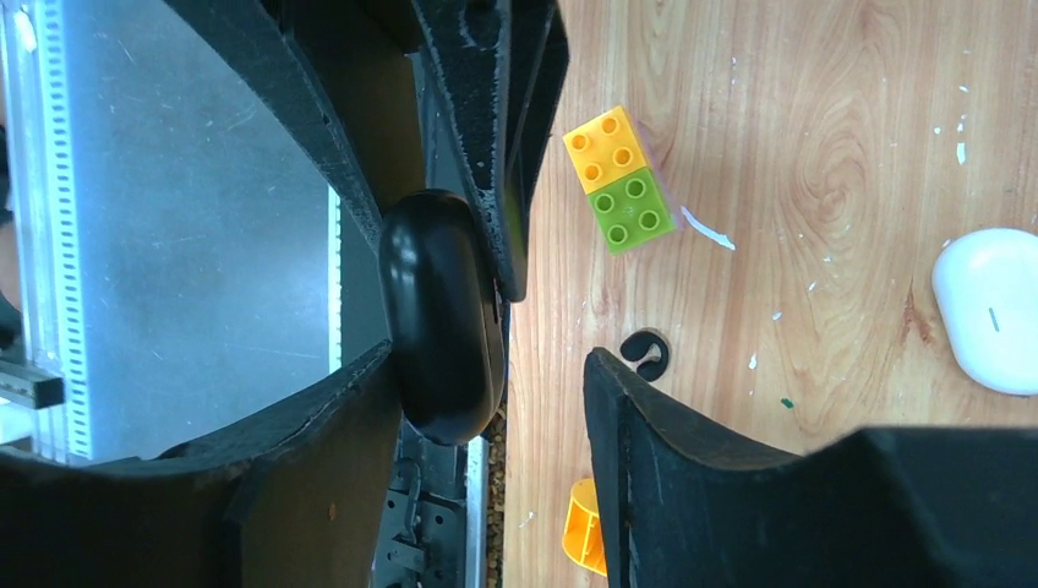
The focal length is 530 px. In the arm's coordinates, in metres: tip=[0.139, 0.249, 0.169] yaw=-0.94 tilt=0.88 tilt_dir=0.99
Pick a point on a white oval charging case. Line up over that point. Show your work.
White oval charging case: at (985, 270)
Where the gripper would land: (492, 354)
Gap right in the image ≈ 0.152 m
Gap up in the image ≈ 0.020 m
Image right, in the arm's axes = (cos(yaw), sin(yaw)) = (cos(-0.94), sin(-0.94)) = (0.590, -0.808)
Image up, in the arm's axes = (-sin(yaw), cos(yaw)) = (0.808, 0.590)
Move = gap right × image right + gap up × image up = 0.152 × (0.590, -0.808) + 0.020 × (0.808, 0.590) = (0.106, -0.111) m
Goal = tip + move = (0.139, 0.249) + (0.106, -0.111) = (0.245, 0.138) m
Length of the move = √(0.106² + (-0.111)²) = 0.153 m
Already lined up (within 0.02 m)? 0.153 ≥ 0.02, so no
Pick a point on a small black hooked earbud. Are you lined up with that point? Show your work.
Small black hooked earbud: at (635, 348)
Where the gripper would land: (492, 354)
Gap right in the image ≈ 0.011 m
Gap up in the image ≈ -0.023 m
Image right, in the arm's axes = (cos(yaw), sin(yaw)) = (cos(-0.94), sin(-0.94)) = (0.590, -0.808)
Image up, in the arm's axes = (-sin(yaw), cos(yaw)) = (0.808, 0.590)
Move = gap right × image right + gap up × image up = 0.011 × (0.590, -0.808) + (-0.023) × (0.808, 0.590) = (-0.012, -0.022) m
Goal = tip + move = (0.139, 0.249) + (-0.012, -0.022) = (0.127, 0.227) m
Length of the move = √((-0.012)² + (-0.022)²) = 0.025 m
Lined up (within 0.02 m)? 0.025 ≥ 0.02, so no
